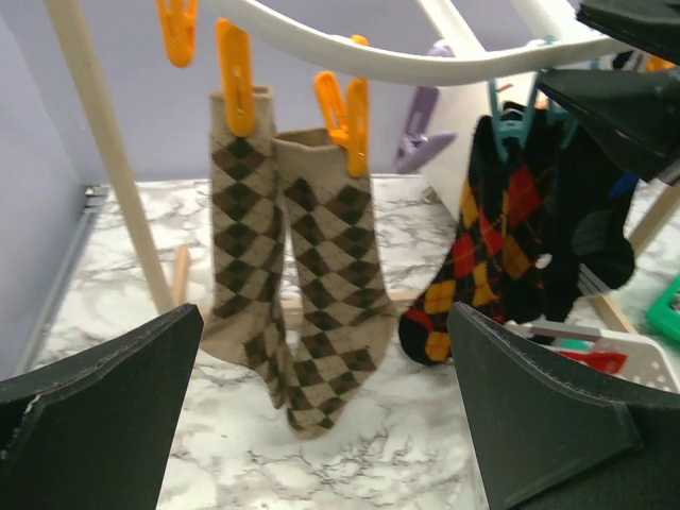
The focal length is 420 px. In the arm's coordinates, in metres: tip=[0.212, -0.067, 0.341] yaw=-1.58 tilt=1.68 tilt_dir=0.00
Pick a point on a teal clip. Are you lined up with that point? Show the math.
Teal clip: at (510, 122)
Where the gripper would land if lowered straight down: below the picture
Error right in the picture ≈ 0.120 m
Error up in the picture ≈ 0.171 m
Picture right, in the arm's axes = (cos(yaw), sin(yaw)) = (cos(-1.58), sin(-1.58)) = (-0.009, -1.000)
Picture up, in the arm's axes = (-sin(yaw), cos(yaw)) = (1.000, -0.009)
Move = error right * picture right + error up * picture up = 0.120 * (-0.009, -1.000) + 0.171 * (1.000, -0.009) = (0.170, -0.122) m
Goal = tip + move = (0.212, -0.067) + (0.170, -0.122) = (0.382, -0.189) m
Length of the move = sqrt(0.170^2 + (-0.122)^2) = 0.209 m
Lined up (within 0.02 m)? 0.209 >= 0.02, so no
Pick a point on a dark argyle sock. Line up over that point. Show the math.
Dark argyle sock: at (478, 266)
Where the gripper would land if lowered straight down: below the picture
Error right in the picture ≈ 0.130 m
Error up in the picture ≈ 0.151 m
Picture right, in the arm's axes = (cos(yaw), sin(yaw)) = (cos(-1.58), sin(-1.58)) = (-0.009, -1.000)
Picture up, in the arm's axes = (-sin(yaw), cos(yaw)) = (1.000, -0.009)
Move = error right * picture right + error up * picture up = 0.130 * (-0.009, -1.000) + 0.151 * (1.000, -0.009) = (0.150, -0.131) m
Goal = tip + move = (0.212, -0.067) + (0.150, -0.131) = (0.362, -0.198) m
Length of the move = sqrt(0.150^2 + (-0.131)^2) = 0.199 m
Lined up before the move (within 0.02 m)? 0.199 >= 0.02, so no
